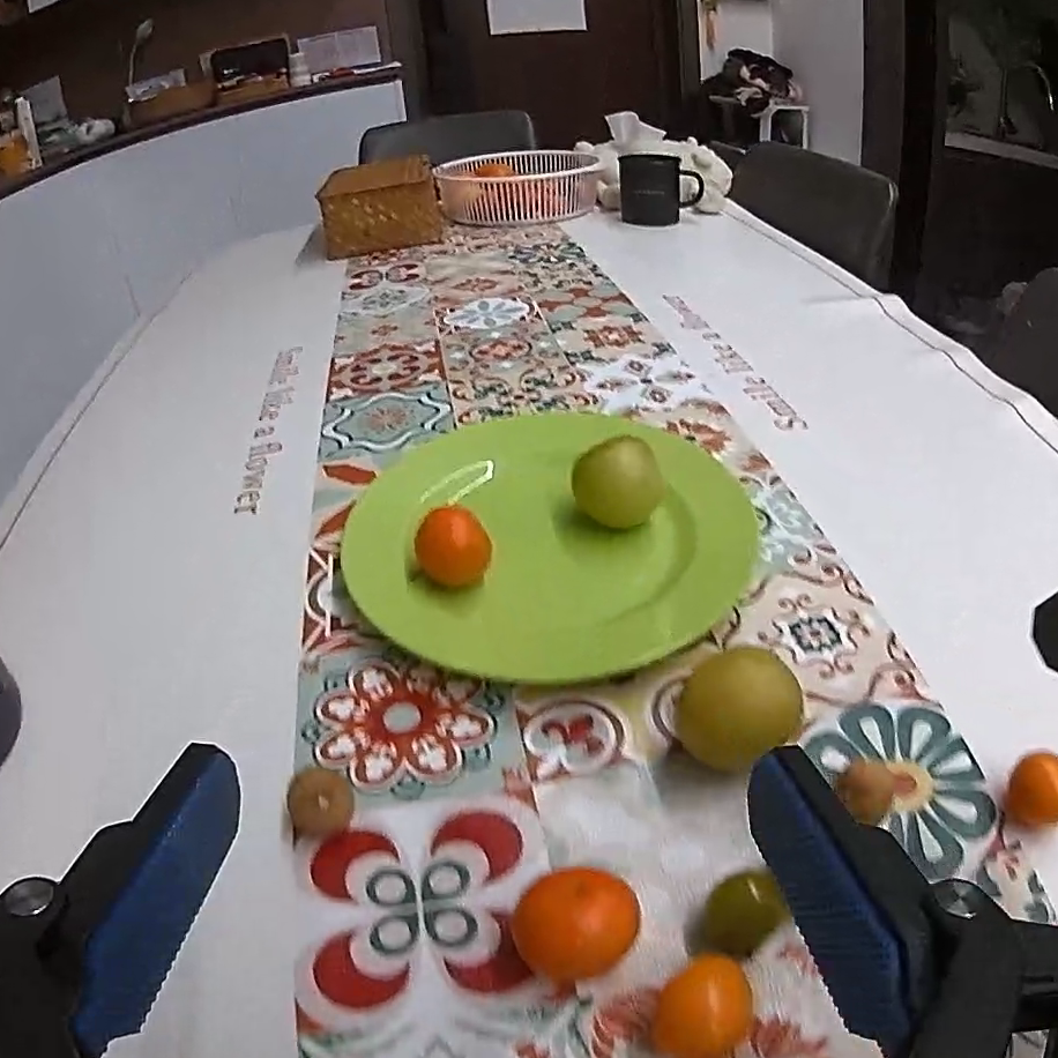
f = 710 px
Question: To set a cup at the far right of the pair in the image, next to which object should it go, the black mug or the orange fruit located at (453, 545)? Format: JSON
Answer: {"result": "the black mug"}

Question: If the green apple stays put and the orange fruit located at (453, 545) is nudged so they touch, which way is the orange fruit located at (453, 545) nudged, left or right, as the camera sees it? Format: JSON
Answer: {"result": "right"}

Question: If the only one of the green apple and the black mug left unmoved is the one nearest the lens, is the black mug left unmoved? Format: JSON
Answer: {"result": "no"}

